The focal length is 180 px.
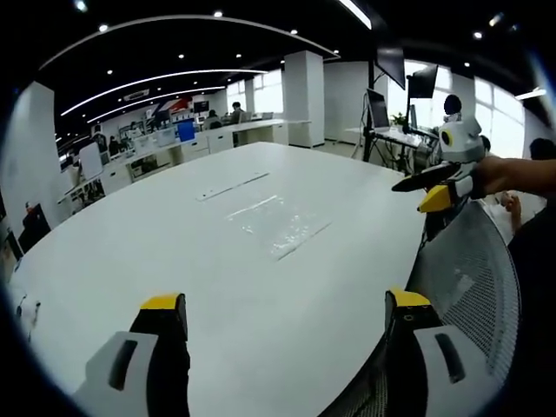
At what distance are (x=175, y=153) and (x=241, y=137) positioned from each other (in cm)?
150.9

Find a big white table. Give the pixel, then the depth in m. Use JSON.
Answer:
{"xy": [174, 252], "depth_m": 0.347}

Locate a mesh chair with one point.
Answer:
(473, 278)

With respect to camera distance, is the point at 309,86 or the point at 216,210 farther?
the point at 309,86

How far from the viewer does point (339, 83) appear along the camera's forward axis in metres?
4.051

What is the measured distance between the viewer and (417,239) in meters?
0.347

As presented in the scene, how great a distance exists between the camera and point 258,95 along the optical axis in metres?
5.572

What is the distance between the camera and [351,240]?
1.208ft

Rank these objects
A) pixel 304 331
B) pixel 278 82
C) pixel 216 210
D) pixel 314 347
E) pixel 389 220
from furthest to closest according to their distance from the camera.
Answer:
pixel 278 82
pixel 216 210
pixel 389 220
pixel 304 331
pixel 314 347

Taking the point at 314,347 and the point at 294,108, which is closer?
the point at 314,347

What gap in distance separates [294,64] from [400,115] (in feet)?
9.173

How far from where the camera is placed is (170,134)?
6.769ft

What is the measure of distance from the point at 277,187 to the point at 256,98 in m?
6.428

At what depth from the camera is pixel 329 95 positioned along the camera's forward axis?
4413 millimetres

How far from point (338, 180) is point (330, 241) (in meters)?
0.341

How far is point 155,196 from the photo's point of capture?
60.4 cm

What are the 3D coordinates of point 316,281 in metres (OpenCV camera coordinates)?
(0.056, 0.120, 0.285)

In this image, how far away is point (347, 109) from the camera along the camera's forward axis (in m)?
4.267

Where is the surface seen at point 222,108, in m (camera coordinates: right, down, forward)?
(-2.390, -4.023, 6.236)
